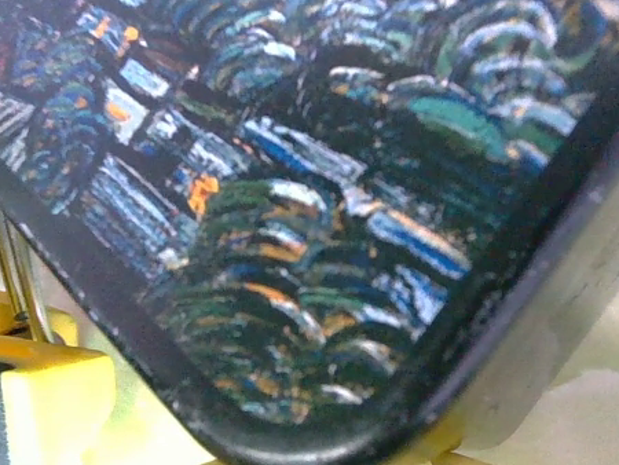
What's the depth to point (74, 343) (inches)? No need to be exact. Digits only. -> 6
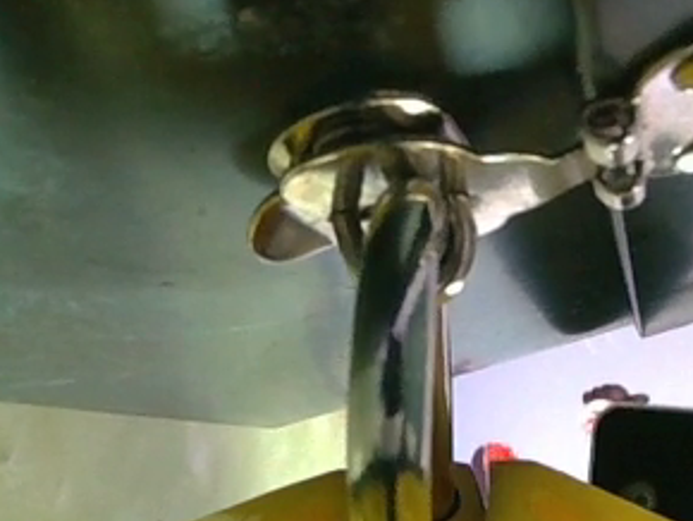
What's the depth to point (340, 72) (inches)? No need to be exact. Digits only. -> 3
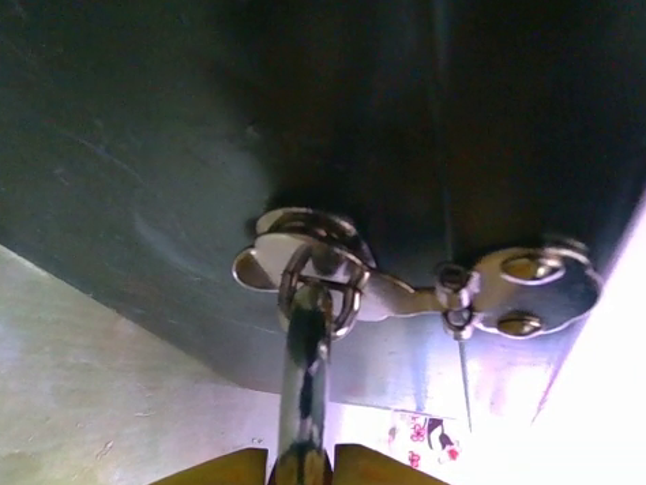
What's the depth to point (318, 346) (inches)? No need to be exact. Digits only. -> 3
